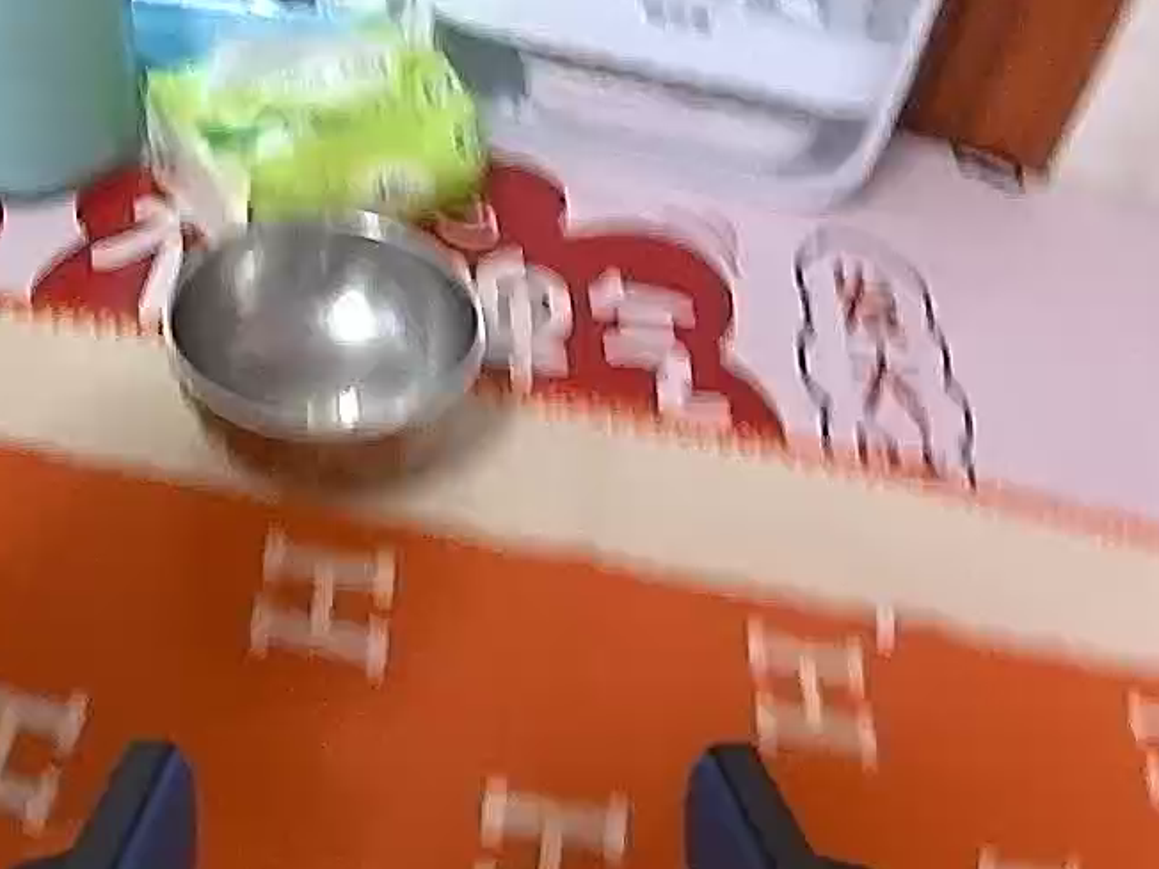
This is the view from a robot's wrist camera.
Operator: open gripper how much for the small steel bowl near 324,333? I need it in inches.
Robot: 4.3
